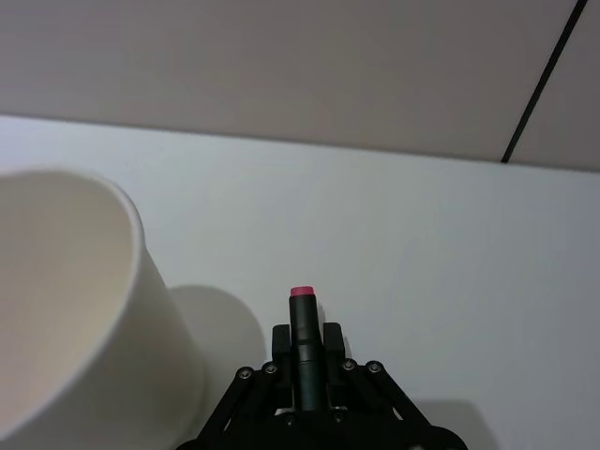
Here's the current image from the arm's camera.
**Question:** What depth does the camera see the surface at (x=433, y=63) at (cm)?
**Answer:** Its depth is about 21.5 cm.

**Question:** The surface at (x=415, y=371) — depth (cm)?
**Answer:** Depth: 19.4 cm.

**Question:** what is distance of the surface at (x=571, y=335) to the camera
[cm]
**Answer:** I'd say 20.1 cm.

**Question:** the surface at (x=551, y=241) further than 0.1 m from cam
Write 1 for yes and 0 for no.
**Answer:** 1

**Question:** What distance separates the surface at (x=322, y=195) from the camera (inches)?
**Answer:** Estimated at 10.6 in.

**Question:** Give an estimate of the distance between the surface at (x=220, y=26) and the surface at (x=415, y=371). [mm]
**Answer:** The distance is about 235 mm.

